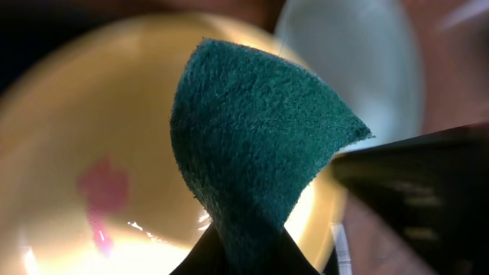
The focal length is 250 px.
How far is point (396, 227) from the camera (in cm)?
13.1
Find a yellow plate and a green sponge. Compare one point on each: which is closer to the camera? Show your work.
Yellow plate: pixel (85, 113), depth ≈ 12.1 cm
Green sponge: pixel (262, 122), depth ≈ 6.8 cm
Comparison: 6.8 < 12.1
Closer to the camera: green sponge
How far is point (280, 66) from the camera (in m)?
0.073
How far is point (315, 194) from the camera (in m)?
0.190
